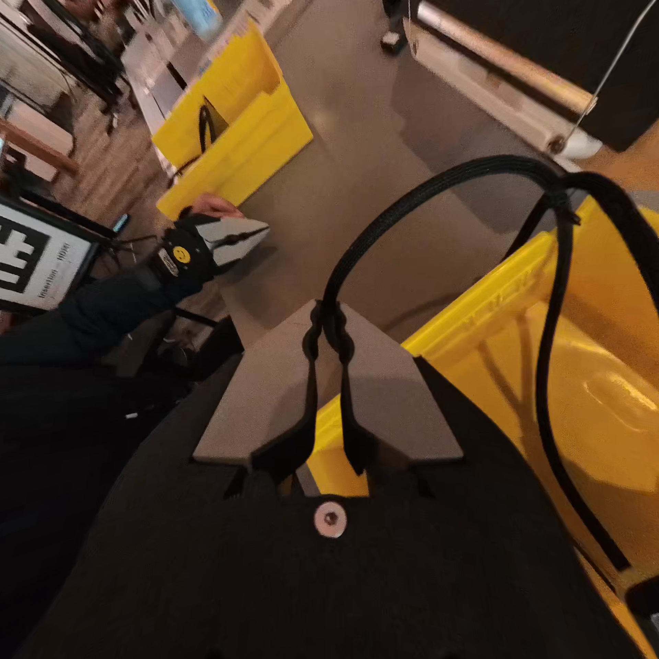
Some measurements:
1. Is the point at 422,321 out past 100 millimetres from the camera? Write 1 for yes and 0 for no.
1
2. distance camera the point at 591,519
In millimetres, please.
191 millimetres
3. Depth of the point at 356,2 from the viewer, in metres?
0.496 metres
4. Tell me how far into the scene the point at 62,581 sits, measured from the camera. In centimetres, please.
31.2 centimetres
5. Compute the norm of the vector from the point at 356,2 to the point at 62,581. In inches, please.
37.7 inches
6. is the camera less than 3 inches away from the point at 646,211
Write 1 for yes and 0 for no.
0
